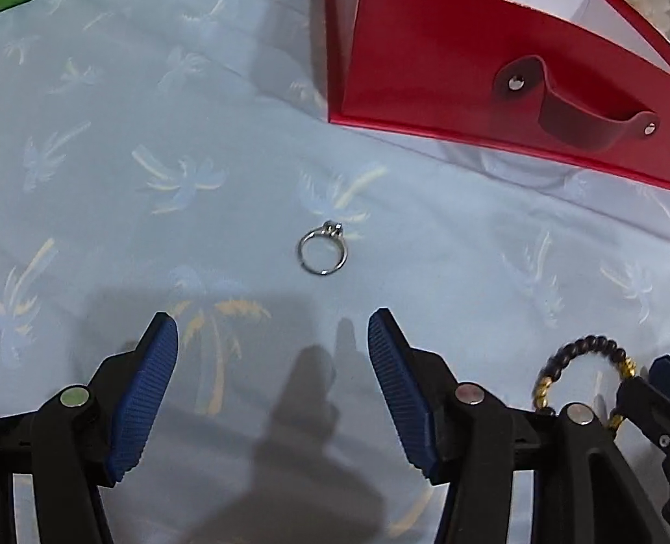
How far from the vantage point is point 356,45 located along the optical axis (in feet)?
0.568

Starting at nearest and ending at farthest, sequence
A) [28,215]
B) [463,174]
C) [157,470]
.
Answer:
1. [157,470]
2. [28,215]
3. [463,174]

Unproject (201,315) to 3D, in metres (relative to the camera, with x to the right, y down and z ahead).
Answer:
(-0.050, 0.018, 0.146)

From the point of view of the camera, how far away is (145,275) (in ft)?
0.488

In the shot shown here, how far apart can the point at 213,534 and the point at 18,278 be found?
132mm

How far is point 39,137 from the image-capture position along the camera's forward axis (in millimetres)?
171

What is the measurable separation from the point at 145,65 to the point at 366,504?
26.8 centimetres

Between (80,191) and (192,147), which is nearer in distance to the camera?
(80,191)

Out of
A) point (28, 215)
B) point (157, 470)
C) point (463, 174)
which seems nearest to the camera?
point (157, 470)

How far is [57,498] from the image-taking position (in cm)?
4.6

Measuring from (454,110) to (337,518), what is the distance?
20.6 centimetres

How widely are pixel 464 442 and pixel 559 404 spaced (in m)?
0.111

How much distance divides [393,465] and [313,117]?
175mm

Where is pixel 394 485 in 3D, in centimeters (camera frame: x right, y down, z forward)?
(2.4, 7.7, 12.8)

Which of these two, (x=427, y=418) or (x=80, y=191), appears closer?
(x=427, y=418)

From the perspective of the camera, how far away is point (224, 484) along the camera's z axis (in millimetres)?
118

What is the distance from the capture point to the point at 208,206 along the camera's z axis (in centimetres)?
17.0

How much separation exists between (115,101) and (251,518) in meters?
0.224

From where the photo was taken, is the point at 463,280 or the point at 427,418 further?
the point at 463,280

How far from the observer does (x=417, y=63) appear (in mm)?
181

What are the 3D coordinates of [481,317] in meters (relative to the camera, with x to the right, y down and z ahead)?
(0.064, 0.021, 0.167)

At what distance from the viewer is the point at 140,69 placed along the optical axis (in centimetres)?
21.0

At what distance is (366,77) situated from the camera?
190 mm
